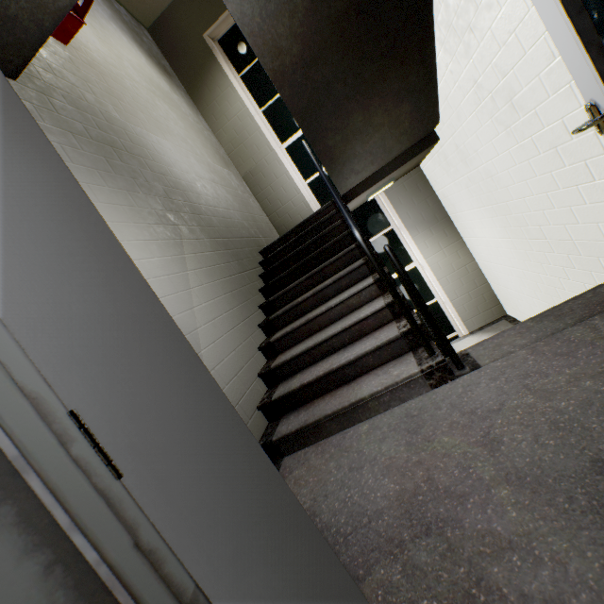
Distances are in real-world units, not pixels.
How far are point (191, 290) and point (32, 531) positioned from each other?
2.29 metres

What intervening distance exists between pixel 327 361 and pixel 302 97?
2511 mm

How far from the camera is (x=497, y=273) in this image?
5.09 metres

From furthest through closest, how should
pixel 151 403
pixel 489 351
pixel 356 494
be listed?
pixel 489 351, pixel 356 494, pixel 151 403

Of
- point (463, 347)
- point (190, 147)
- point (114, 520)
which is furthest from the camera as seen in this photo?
point (463, 347)

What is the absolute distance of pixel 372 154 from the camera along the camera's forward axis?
12.7 ft

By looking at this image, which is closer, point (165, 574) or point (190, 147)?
point (165, 574)

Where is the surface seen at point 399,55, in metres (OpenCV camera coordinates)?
(0.95, -2.39, 2.92)

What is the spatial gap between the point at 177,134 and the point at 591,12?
186 inches

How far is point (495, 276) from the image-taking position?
526 cm

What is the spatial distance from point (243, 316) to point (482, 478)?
2.47 meters

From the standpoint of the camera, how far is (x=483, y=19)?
2223 mm

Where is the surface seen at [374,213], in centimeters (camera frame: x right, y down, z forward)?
(148, -181, 619)

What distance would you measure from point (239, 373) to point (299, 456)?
0.84 metres

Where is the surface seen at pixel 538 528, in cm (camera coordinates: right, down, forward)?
(75, 72, 96)

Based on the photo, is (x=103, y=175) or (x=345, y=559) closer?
(x=345, y=559)

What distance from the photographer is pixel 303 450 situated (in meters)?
2.21

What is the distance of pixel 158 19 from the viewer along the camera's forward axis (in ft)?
19.8

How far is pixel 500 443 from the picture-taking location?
131 cm

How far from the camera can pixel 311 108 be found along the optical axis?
3.04 meters

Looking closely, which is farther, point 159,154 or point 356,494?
point 159,154

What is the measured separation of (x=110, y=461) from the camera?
0.61m

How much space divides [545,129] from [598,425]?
7.29 ft
